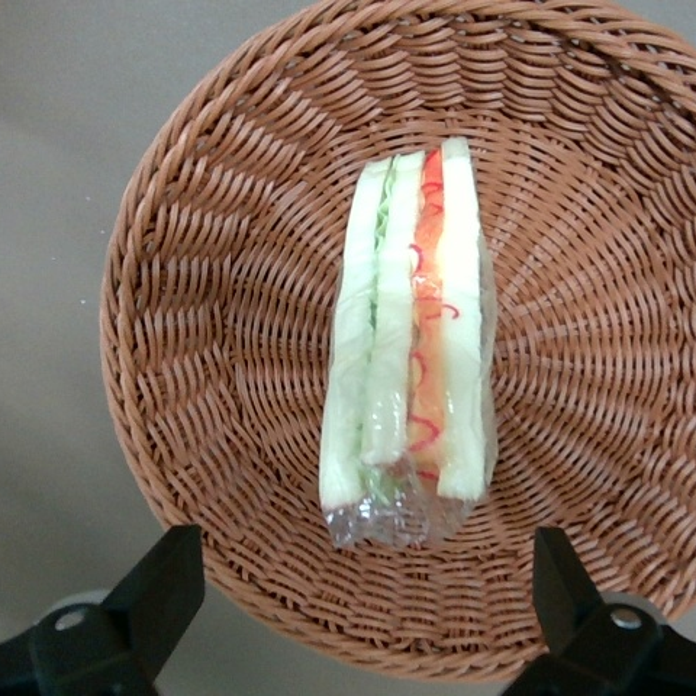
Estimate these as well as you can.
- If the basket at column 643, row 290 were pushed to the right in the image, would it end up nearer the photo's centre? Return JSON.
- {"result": "no"}
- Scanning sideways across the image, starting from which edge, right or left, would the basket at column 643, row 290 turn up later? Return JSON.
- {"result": "left"}
